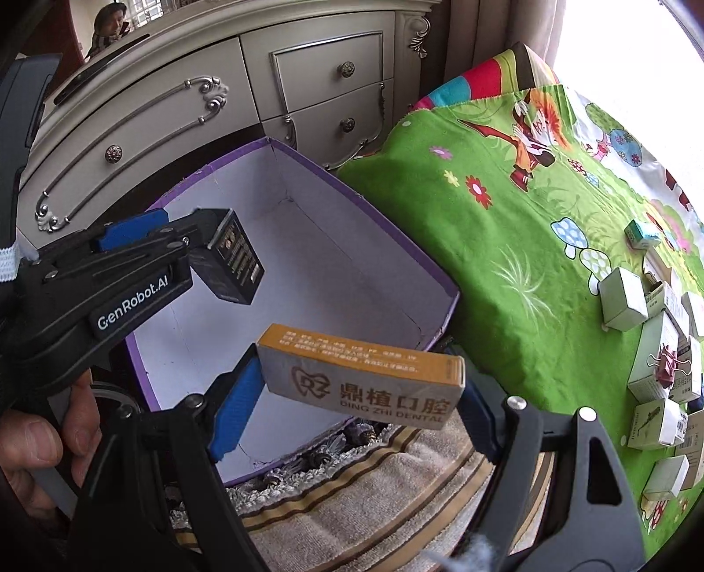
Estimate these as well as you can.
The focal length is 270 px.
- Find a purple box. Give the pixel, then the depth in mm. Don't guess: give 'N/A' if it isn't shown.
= (352,194), 239 mm
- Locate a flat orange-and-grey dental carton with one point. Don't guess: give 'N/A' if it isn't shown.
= (361,379)
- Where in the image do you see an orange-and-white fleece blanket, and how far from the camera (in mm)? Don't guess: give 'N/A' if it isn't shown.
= N/A
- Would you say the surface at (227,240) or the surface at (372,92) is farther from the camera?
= surface at (372,92)
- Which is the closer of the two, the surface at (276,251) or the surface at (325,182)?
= surface at (325,182)
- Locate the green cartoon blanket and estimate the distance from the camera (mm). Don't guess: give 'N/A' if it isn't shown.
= (484,229), 201 mm
